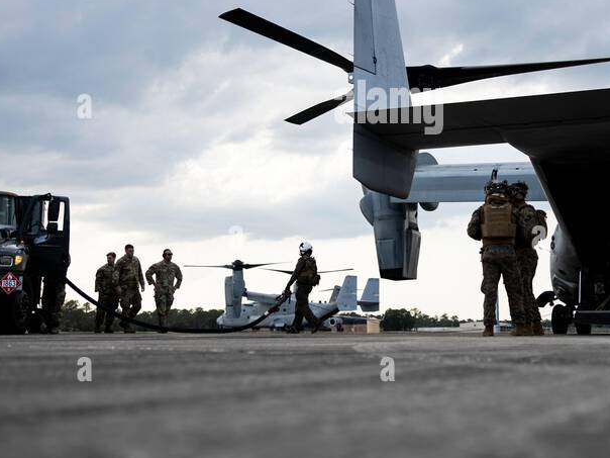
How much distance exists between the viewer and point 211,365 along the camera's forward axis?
304 centimetres

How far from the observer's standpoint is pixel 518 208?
10.5m

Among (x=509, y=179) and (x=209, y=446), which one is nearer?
(x=209, y=446)

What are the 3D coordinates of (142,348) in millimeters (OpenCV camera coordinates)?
(-898, 660, 5219)

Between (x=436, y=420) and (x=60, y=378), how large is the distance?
1.23 meters

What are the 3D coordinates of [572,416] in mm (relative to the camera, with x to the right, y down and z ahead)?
(444, 310, 1486)

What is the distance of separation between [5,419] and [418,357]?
234 centimetres

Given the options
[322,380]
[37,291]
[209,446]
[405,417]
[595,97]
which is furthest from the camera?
[37,291]

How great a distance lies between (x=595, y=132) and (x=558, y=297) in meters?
5.13

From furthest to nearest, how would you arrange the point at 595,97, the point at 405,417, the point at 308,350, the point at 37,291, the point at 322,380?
the point at 37,291 > the point at 595,97 > the point at 308,350 > the point at 322,380 > the point at 405,417

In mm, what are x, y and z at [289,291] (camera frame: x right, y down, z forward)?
(-243, 1039, 15322)

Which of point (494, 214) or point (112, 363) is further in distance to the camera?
point (494, 214)

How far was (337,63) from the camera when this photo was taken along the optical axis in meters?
15.9

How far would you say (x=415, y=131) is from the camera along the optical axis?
10.6 metres

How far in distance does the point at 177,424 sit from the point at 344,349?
11.5 feet

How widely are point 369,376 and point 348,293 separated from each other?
50.1m

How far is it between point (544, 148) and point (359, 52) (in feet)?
9.99

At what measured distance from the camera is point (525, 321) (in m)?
10.6

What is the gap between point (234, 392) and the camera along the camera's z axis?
189 centimetres

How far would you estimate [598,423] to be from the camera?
140 centimetres

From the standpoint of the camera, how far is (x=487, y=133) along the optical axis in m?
10.5

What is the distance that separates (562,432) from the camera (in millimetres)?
1285

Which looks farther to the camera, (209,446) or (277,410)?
(277,410)
